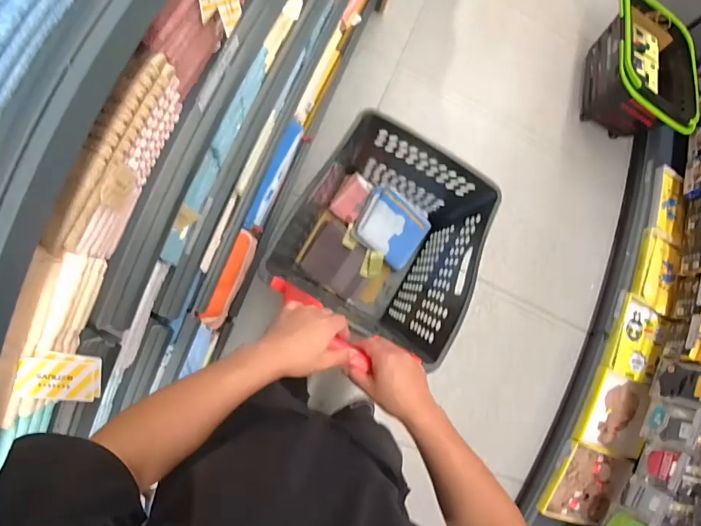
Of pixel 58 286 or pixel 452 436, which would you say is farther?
pixel 452 436

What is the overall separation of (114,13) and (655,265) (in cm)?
199.6

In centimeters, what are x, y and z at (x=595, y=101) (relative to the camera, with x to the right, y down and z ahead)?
(108.3, -69.2, 174.0)

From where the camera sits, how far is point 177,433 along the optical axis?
405 millimetres

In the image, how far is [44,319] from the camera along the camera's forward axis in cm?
36.3

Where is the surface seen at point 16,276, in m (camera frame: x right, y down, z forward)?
(-0.197, 0.009, 0.224)

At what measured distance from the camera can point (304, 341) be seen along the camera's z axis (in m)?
0.532

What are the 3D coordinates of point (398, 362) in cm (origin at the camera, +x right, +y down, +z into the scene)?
(6.3, 12.7, 58.8)

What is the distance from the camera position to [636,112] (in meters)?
1.556

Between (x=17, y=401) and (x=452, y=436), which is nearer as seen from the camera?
(x=17, y=401)

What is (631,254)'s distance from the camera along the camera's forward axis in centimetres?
166.8

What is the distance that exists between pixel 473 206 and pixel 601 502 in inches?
55.83

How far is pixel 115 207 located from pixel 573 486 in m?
1.827

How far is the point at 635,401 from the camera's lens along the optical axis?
5.238 feet

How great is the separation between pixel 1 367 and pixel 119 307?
0.550ft

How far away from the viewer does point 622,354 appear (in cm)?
154.8

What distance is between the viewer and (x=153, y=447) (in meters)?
0.384

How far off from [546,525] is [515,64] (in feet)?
6.408

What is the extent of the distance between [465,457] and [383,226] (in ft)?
3.047

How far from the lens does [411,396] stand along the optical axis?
0.554 metres
